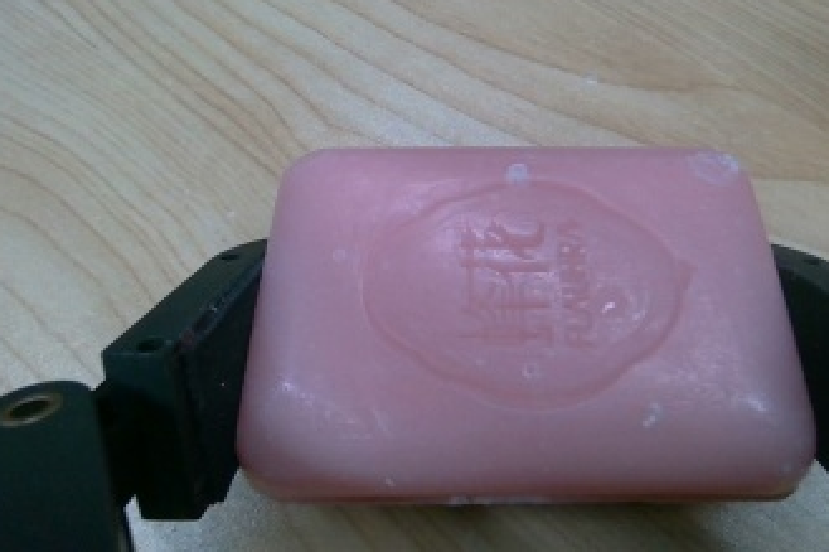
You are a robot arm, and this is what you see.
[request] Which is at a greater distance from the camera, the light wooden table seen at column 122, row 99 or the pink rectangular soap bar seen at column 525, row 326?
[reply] the light wooden table
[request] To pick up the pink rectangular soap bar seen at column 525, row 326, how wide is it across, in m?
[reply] 0.048 m
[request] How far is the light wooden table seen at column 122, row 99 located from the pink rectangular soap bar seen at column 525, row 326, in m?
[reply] 0.113 m
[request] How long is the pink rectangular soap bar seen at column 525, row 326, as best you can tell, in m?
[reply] 0.072 m
